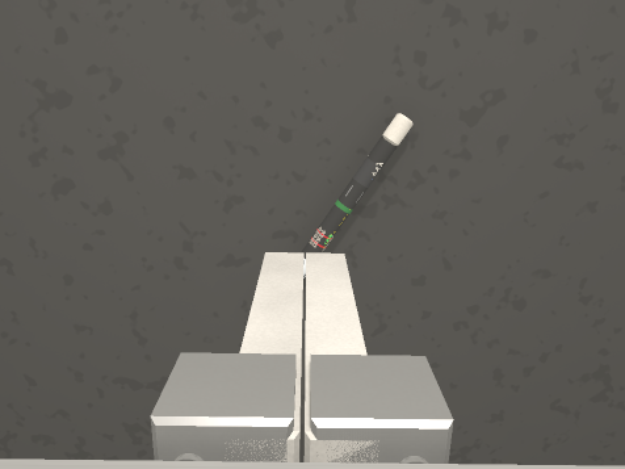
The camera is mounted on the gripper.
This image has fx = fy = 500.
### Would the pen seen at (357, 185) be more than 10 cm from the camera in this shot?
yep

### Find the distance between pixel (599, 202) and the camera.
about 22.7 cm

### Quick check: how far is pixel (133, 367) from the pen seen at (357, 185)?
about 14.3 cm

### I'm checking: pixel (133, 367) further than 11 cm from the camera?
yep

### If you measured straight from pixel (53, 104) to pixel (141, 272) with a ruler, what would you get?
about 8.0 cm

